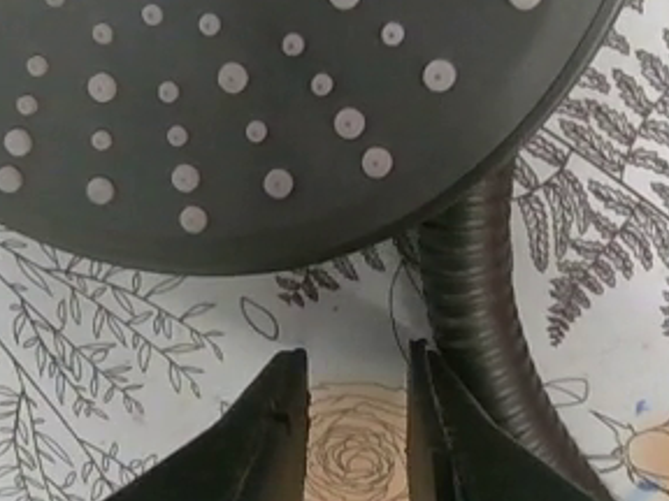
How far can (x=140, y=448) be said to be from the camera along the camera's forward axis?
17.8 centimetres

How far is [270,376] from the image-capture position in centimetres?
12.9

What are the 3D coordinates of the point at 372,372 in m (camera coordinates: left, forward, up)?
(-0.007, 0.160, -0.021)

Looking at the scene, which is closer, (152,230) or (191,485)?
(191,485)

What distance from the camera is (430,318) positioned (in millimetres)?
140

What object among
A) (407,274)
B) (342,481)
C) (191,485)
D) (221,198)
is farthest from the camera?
(342,481)

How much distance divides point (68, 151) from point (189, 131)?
0.055ft

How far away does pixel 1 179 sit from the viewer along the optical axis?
4.75 inches

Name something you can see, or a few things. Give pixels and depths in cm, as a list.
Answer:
- thin black bendy hose (477, 295): 13.2 cm

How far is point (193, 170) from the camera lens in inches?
4.44

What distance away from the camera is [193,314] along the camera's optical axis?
16.0 cm

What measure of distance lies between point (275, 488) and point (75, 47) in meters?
0.057

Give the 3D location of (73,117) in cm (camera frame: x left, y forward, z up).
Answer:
(3.2, 11.4, 1.7)

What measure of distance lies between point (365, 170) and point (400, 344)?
5.5 centimetres

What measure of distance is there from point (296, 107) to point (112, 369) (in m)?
0.083

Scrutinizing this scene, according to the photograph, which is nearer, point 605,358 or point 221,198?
point 221,198

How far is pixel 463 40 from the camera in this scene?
9.8cm

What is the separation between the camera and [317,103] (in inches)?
4.13
